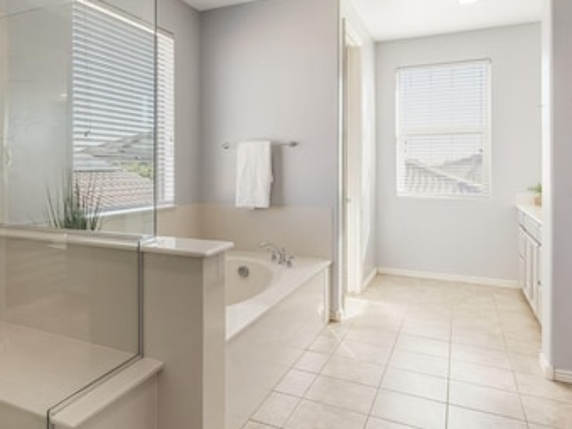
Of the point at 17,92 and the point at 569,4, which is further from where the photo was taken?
the point at 569,4

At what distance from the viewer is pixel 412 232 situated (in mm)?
5617

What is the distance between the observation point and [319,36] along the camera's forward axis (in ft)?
12.3

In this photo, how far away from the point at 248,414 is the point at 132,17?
2166mm

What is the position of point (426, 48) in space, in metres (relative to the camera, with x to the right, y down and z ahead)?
(1.50, -1.87, 5.40)

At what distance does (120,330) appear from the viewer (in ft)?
6.04

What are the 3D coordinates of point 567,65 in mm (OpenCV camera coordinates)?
(1541, -860, 2903)

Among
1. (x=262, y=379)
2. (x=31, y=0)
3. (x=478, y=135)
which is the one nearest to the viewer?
(x=31, y=0)

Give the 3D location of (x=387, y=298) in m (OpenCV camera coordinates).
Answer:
(0.91, 0.78, 4.77)

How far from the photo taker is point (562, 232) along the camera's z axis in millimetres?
3015

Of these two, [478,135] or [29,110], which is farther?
[478,135]

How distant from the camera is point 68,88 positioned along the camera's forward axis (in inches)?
79.1

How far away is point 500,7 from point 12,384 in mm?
4841

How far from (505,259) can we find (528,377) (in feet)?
7.79

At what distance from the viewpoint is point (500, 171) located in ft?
17.4

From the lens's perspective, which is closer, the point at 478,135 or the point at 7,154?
the point at 7,154

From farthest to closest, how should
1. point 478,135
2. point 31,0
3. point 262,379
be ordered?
point 478,135 → point 262,379 → point 31,0

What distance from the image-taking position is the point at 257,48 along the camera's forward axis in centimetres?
394

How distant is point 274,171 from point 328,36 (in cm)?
118

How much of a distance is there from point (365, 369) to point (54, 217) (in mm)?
2147

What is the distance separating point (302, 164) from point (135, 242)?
2239 mm

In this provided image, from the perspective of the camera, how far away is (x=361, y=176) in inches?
189

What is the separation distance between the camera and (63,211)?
6.28 ft
